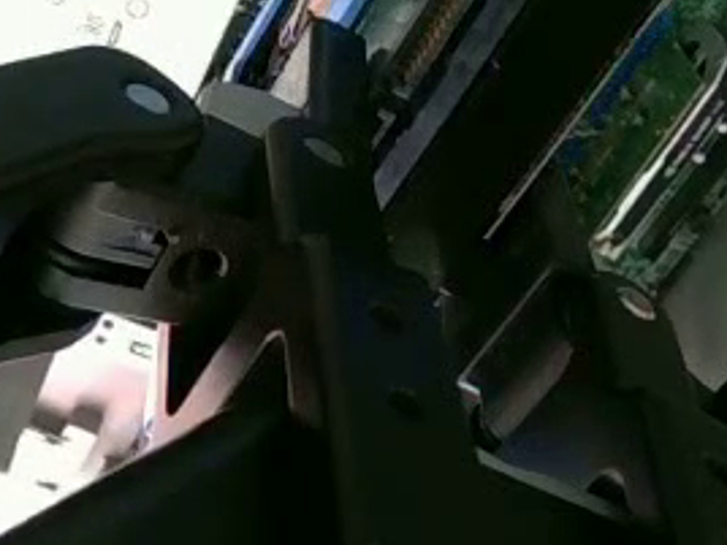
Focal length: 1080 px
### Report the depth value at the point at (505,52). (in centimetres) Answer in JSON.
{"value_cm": 12.8}

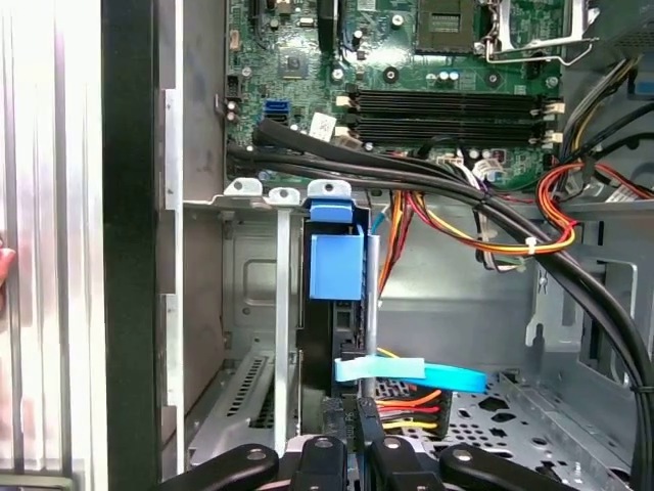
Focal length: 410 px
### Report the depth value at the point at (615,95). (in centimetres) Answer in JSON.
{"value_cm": 29.9}

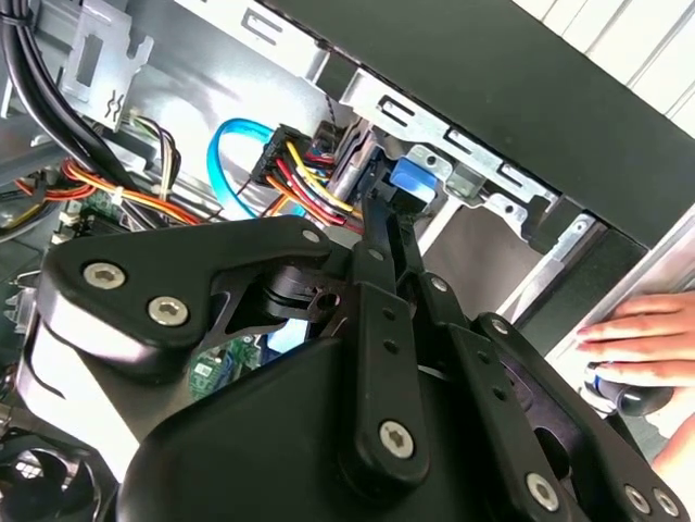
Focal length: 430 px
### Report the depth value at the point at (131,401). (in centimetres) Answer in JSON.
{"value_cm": 6.7}

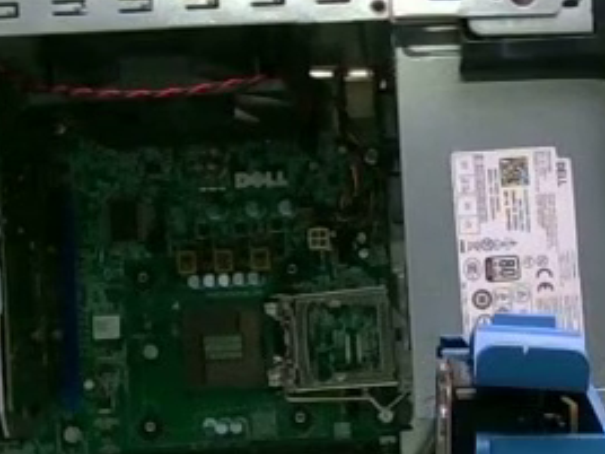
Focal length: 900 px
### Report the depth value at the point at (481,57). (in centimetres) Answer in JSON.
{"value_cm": 31.1}

